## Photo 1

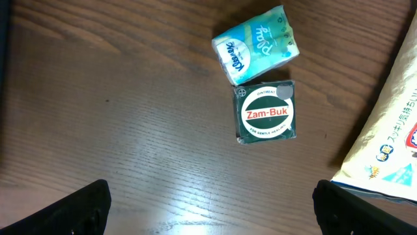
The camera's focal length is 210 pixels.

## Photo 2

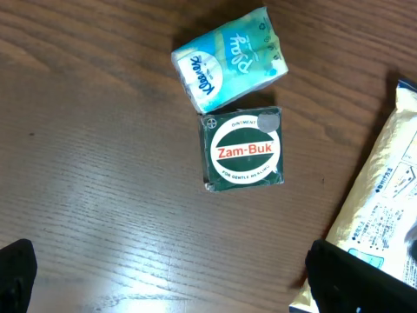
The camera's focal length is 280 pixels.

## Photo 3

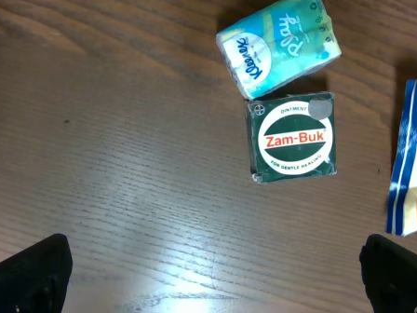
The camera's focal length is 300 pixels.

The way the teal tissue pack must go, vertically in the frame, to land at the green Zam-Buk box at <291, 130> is down.
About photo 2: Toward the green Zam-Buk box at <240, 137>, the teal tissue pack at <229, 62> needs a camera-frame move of 1 centimeter right, 5 centimeters down and 2 centimeters forward.
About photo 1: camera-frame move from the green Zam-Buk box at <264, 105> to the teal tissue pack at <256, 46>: 1 centimeter left, 5 centimeters up and 2 centimeters back
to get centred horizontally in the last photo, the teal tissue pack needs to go left.
